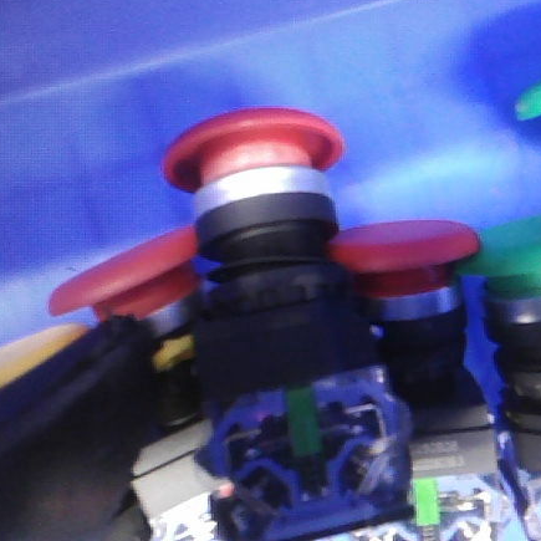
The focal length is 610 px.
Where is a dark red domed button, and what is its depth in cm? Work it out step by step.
Pixel: (254, 137)
Endpoints: (165, 159), (337, 130)
Size in pixels = sqrt((337 - 165)^2 + (159 - 130)^2) = 174 px
True size: about 3.5 cm
Distance = focal length * true size / size in pixels = 610 * 3.5 / 174 = 12.3 cm
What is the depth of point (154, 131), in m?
0.157
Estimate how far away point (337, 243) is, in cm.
13.3
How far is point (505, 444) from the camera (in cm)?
14.3
